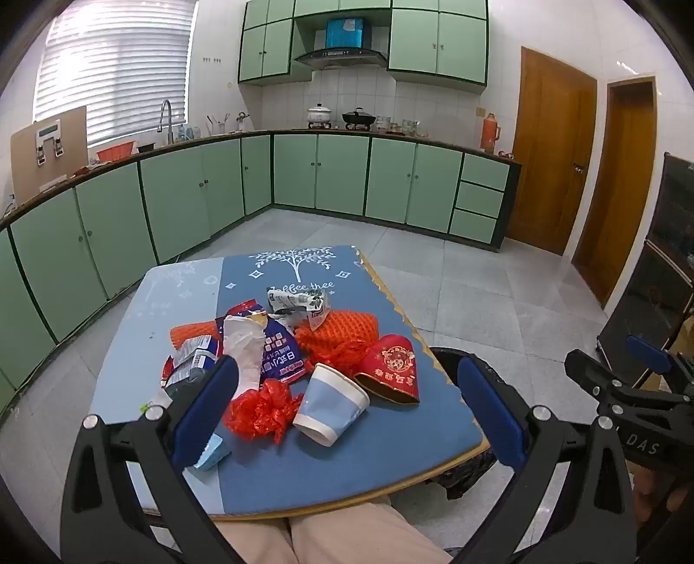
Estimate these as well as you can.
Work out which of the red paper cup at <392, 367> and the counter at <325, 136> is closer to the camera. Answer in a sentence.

Weighing the red paper cup at <392, 367> against the counter at <325, 136> for camera distance, the nearer is the red paper cup.

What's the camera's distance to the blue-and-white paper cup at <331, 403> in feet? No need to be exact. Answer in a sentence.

In this image, the depth of the blue-and-white paper cup at <331, 403> is roughly 1 ft.

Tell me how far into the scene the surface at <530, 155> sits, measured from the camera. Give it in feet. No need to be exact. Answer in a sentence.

From the viewpoint of this photo, the surface at <530, 155> is 6 ft away.

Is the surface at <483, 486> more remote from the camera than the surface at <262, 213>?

No

